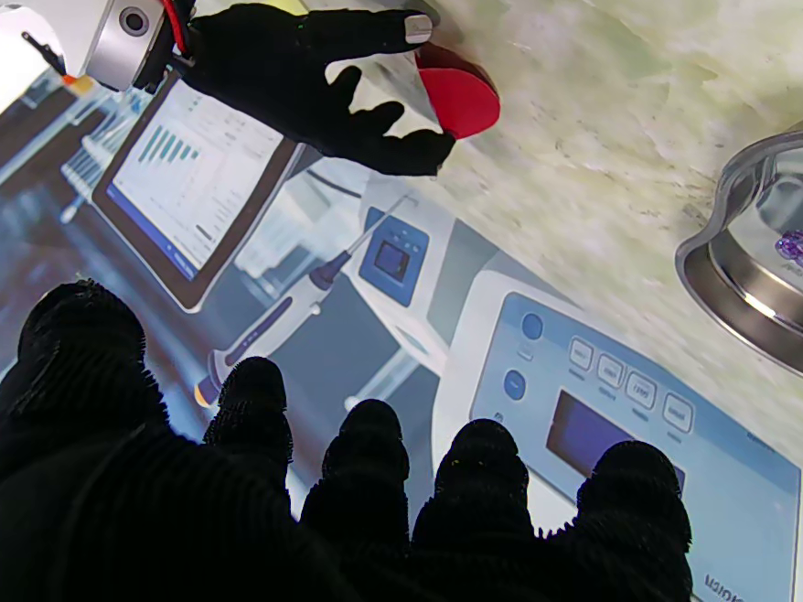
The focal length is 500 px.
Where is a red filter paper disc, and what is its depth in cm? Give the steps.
Position in the image: (459, 98)
Edge pixels: (440, 46), (479, 133)
Apparent span = sqrt((479 - 440)^2 + (133 - 46)^2) = 95 px
Physical span ≈ 6.1 cm
Distance = focal length * physical span / apparent span = 500 * 6.1 / 95 = 32.1 cm
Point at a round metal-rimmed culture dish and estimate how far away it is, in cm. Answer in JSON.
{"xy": [764, 300], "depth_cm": 26.1}
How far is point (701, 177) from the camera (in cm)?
23.3
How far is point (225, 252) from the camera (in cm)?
80.4
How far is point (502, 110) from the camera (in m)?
0.318
